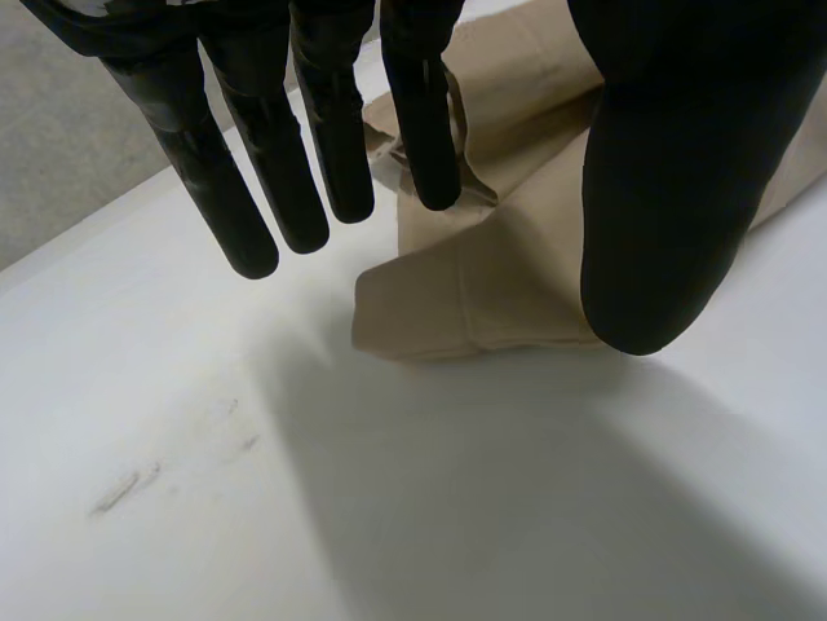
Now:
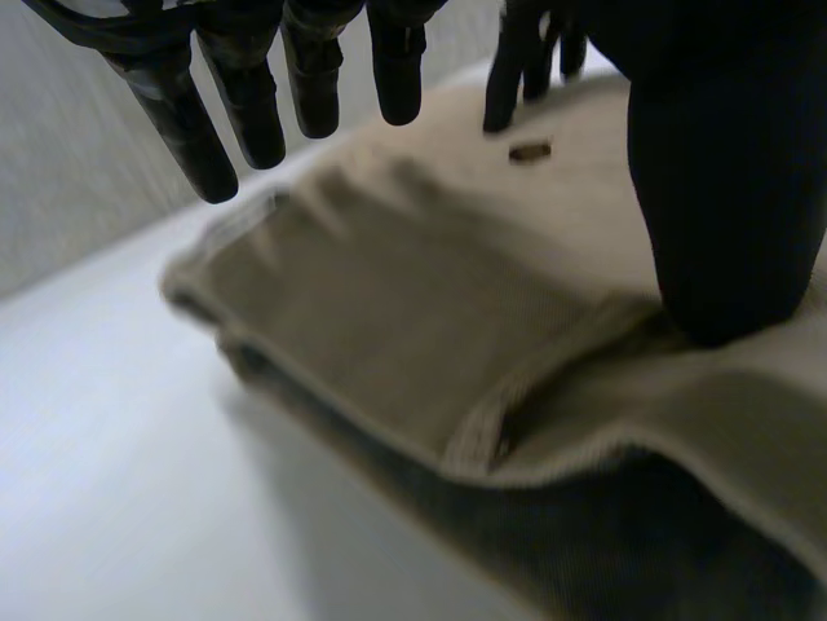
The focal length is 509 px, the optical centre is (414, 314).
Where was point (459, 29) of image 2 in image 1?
out of view
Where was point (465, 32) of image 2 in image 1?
out of view
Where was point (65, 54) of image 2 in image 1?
out of view
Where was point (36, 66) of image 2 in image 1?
out of view
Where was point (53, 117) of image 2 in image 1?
out of view
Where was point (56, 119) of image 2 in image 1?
out of view
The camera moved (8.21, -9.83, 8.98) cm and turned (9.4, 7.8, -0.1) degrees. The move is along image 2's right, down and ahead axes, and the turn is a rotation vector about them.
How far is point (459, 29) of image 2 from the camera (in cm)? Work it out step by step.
Match in image 1: out of view, so can't triangulate
Estimated depth: about 76.8 cm
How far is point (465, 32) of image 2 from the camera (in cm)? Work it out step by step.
Match in image 1: out of view, so can't triangulate
Estimated depth: about 77.5 cm
